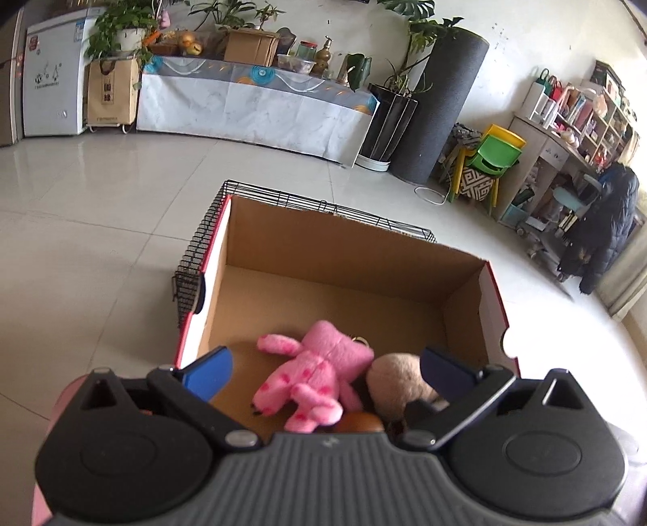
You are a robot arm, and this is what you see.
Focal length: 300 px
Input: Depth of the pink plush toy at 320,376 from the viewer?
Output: 27.8 centimetres, roughly.
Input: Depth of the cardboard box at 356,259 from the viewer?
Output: 35.4 centimetres, roughly.
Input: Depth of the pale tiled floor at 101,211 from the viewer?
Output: 75.5 centimetres, roughly.
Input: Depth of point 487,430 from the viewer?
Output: 5.8 centimetres, roughly.
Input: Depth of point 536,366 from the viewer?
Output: 88.4 centimetres, roughly.
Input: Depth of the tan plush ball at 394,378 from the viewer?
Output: 27.1 centimetres, roughly.
